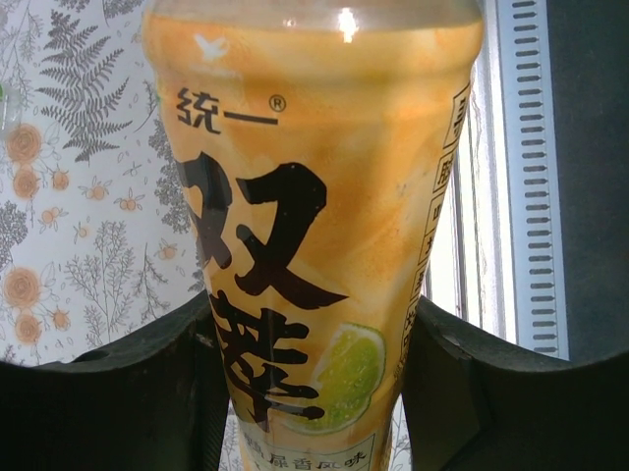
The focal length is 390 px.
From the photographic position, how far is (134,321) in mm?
371

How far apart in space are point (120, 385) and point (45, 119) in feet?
1.400

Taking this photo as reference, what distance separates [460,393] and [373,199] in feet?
0.143

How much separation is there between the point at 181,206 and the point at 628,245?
1.290ft

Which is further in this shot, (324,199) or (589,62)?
(589,62)

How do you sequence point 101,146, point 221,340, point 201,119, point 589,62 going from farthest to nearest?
point 101,146, point 589,62, point 221,340, point 201,119

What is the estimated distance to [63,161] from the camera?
383 mm

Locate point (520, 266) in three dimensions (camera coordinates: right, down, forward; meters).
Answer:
(0.180, 0.026, 0.328)

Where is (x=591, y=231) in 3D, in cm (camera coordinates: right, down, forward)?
(23.6, -0.4, 32.1)

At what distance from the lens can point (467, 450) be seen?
0.075 meters

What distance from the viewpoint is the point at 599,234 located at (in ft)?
1.051

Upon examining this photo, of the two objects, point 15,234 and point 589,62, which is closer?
point 589,62

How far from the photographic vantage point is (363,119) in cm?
5.6

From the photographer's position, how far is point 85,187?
1.244ft

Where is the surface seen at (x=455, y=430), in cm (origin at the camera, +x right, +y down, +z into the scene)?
(3.0, 4.0, 7.9)

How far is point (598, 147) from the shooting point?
0.321 meters

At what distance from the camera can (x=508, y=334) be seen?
0.328 metres

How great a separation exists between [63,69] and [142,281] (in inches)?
9.02

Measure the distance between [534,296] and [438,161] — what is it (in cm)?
31.6

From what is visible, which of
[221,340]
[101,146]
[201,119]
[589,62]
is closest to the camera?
[201,119]

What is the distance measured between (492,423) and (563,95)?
1.156 feet

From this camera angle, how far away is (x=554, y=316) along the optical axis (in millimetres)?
324

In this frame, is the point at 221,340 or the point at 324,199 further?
the point at 221,340
